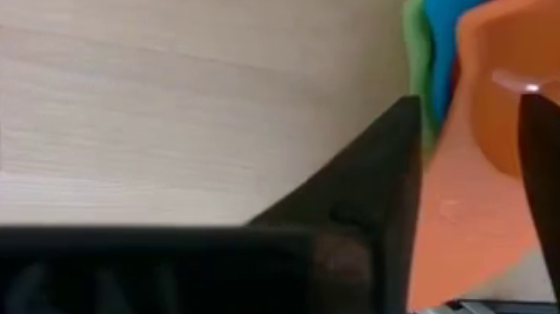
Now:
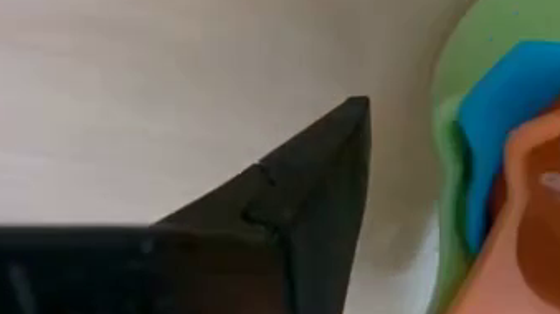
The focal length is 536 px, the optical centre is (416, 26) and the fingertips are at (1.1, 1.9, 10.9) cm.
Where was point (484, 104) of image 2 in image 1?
out of view
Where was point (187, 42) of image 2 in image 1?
out of view
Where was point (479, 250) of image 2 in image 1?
[444, 119]
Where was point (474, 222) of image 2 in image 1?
[439, 94]
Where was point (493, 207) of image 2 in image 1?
[452, 82]
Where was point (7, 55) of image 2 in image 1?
out of view
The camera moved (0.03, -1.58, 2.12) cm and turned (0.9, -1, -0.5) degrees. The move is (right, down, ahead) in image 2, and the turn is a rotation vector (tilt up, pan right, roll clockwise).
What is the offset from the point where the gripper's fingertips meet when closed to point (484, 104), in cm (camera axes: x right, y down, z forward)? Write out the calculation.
Match in image 1: out of view, so can't triangulate
Depth by eye ≈ 7.9 cm
Right of the camera = (x - centre x) · depth / focal length = (484 - 416) · 7.9 / 536 = 1.0 cm
Down from the camera = (y - centre y) · depth / focal length = (104 - 26) · 7.9 / 536 = 1.1 cm
Offset = (right, down, depth) - fingertips = (1.0, 1.1, 7.9) - (1.1, 1.9, 10.9) = (-0.1, -0.8, -3.0) cm
Between the fingers? maybe
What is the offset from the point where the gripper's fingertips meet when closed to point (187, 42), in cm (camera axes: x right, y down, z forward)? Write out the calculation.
Match in image 1: out of view, so can't triangulate
Depth by eye ≈ 11.0 cm
Right of the camera = (x - centre x) · depth / focal length = (187 - 416) · 11.0 / 536 = -4.7 cm
Down from the camera = (y - centre y) · depth / focal length = (42 - 26) · 11.0 / 536 = 0.3 cm
Offset = (right, down, depth) - fingertips = (-4.7, 0.3, 11.0) - (1.1, 1.9, 10.9) = (-5.8, -1.6, 0.1) cm
Between the fingers? no
